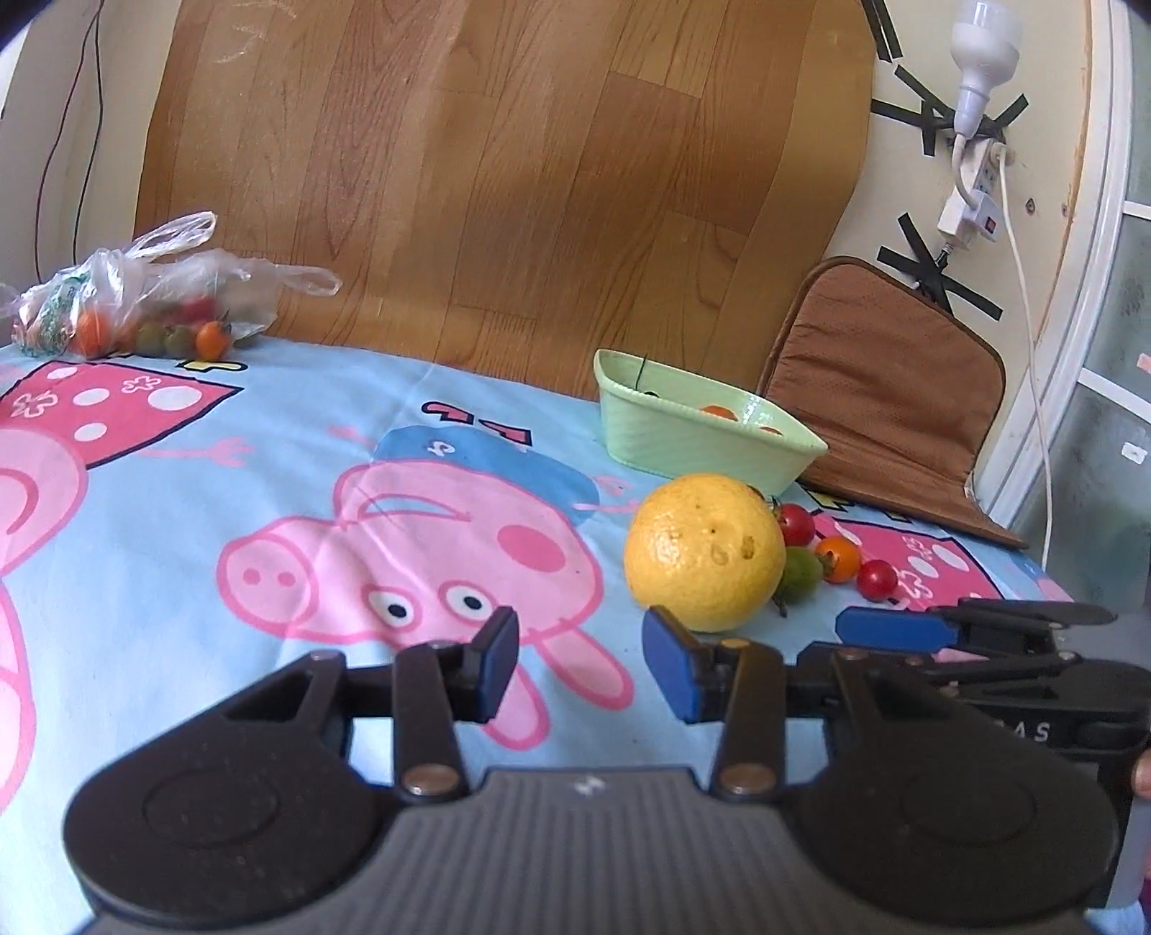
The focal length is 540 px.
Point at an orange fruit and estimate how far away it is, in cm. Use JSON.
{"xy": [705, 553], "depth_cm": 19.9}
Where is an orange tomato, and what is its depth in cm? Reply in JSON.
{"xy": [841, 557], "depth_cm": 28.7}
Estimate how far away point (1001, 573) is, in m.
0.400
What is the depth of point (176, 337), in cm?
32.5
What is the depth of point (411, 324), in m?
0.496
